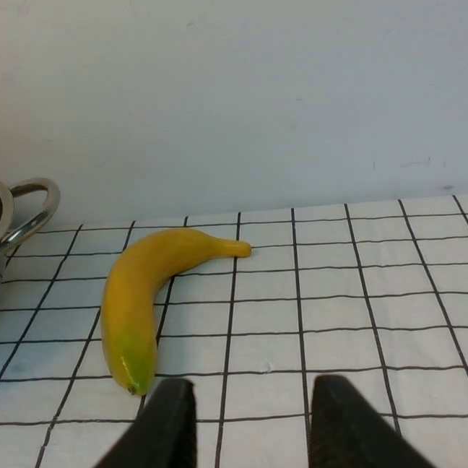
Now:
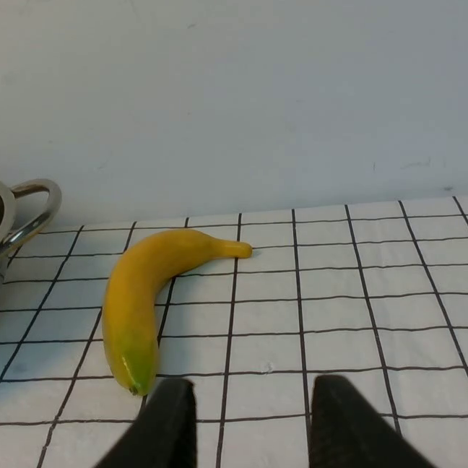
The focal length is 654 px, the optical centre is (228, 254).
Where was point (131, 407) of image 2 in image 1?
[129, 407]
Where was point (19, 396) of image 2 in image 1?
[17, 395]
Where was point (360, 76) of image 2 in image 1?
[359, 75]
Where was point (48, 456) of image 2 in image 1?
[46, 456]
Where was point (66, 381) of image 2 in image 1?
[65, 381]
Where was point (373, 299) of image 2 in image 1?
[372, 298]
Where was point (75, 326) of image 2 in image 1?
[73, 326]
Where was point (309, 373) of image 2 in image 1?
[308, 372]
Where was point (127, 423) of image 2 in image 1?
[126, 423]
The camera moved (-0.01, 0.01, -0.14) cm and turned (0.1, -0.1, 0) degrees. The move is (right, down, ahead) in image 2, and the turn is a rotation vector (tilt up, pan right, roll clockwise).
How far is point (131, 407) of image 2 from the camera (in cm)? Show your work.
Same point in image 1: (129, 407)
Lens distortion: small
Corrected for the turn = (129, 407) rotated by (-0.1, 0.1, 0) degrees = (130, 408)
Parallax in x = 130 - 131 = -1 px, too small to triangulate
Depth by eye ~ 35.5 cm
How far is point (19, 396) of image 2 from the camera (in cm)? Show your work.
Same point in image 1: (17, 395)
Lens distortion: small
Corrected for the turn = (17, 395) rotated by (-0.1, 0.1, 0) degrees = (18, 396)
Parallax in x = 18 - 19 = -1 px, too small to triangulate
Depth by eye ~ 37.4 cm
